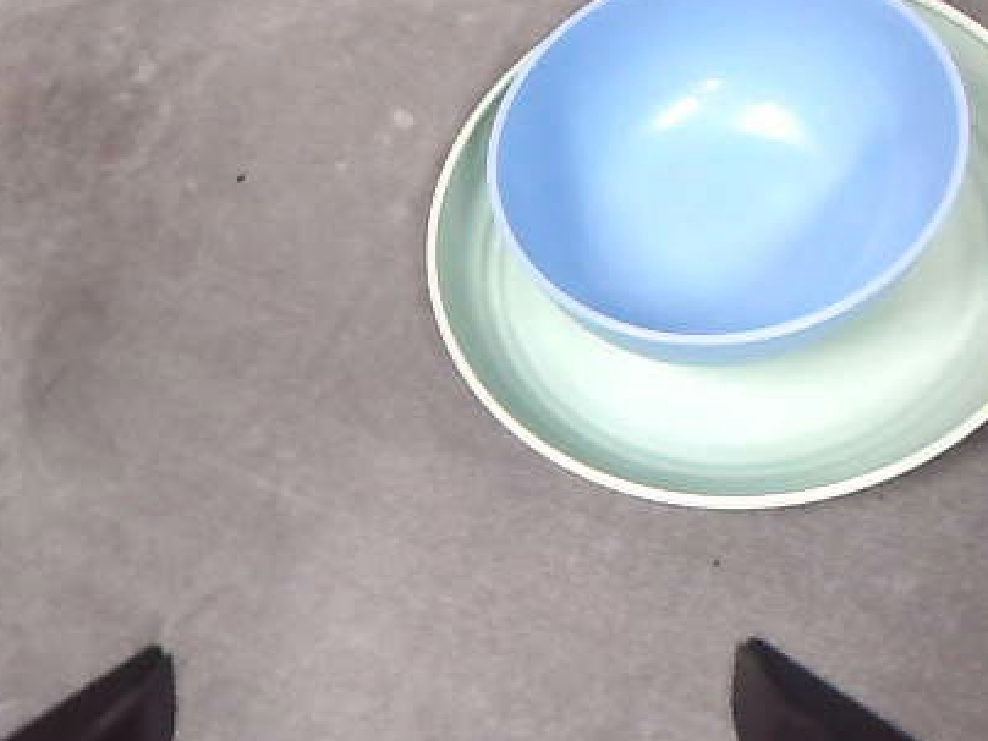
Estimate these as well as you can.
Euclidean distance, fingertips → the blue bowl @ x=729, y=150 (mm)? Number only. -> 303
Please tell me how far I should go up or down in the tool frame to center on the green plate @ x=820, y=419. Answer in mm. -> 50 down
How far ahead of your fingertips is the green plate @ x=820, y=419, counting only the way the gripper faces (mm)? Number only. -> 208
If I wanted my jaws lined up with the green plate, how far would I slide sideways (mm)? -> 111 to the right
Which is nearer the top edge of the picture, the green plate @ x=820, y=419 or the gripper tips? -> the green plate @ x=820, y=419
